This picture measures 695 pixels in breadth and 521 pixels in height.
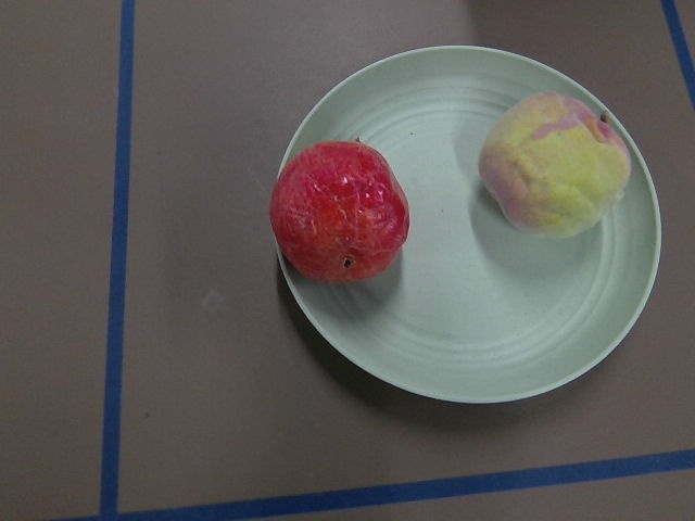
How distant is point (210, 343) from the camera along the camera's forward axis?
307mm

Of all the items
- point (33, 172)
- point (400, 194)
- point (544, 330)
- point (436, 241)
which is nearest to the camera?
point (400, 194)

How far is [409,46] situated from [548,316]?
216mm

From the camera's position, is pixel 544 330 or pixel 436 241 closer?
pixel 544 330

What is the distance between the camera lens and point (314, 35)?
37.2 centimetres

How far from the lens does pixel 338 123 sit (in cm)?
32.9

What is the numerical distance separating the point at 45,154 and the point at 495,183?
301mm

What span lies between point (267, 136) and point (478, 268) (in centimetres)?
16.8

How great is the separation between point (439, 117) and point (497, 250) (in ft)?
0.328

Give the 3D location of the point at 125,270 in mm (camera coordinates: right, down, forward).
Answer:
(-143, 8, 321)

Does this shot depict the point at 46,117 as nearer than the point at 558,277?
No

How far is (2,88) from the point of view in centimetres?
36.2

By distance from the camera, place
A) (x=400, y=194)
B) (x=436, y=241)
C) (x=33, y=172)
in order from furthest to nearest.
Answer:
1. (x=33, y=172)
2. (x=436, y=241)
3. (x=400, y=194)

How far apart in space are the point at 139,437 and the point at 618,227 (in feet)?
1.028

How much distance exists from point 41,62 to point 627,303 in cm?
42.9

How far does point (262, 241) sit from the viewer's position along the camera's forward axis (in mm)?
325

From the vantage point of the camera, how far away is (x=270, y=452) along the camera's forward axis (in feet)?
0.949

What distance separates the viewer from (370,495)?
28.2 centimetres

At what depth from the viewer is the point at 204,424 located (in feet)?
0.965

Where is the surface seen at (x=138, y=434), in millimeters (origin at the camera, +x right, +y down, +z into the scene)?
(-123, 103, 293)

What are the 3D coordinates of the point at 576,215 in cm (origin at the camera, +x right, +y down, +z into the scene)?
(12.1, -2.3, 26.5)

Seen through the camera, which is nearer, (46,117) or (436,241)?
(436,241)

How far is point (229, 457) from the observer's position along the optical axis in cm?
28.9
